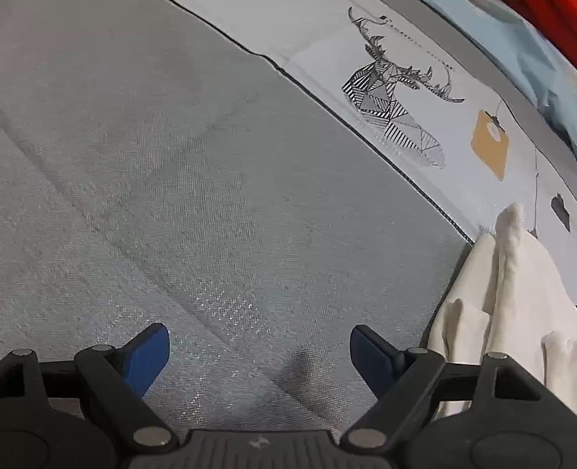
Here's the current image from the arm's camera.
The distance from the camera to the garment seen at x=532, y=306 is 28.0 centimetres.
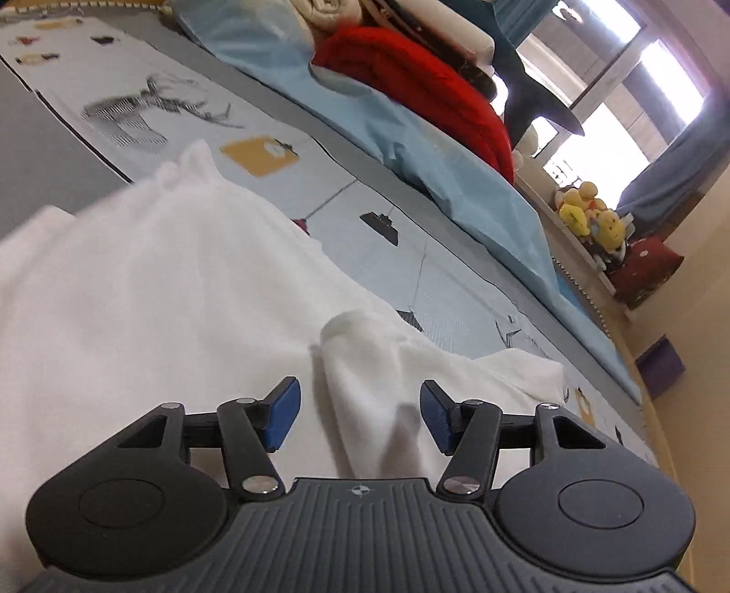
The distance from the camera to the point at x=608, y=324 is 118.6 centimetres.
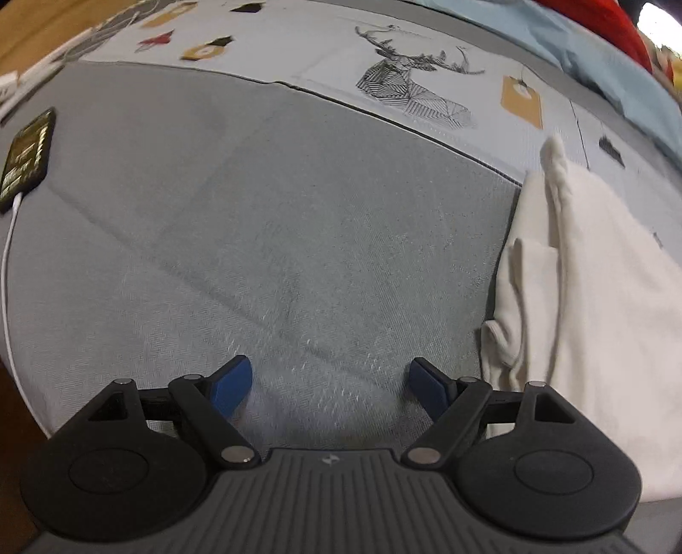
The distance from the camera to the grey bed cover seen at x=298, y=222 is 19.6 centimetres.
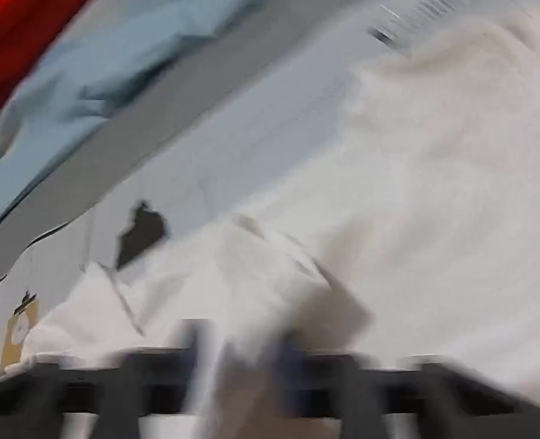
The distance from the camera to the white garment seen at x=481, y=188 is 19.2 centimetres.
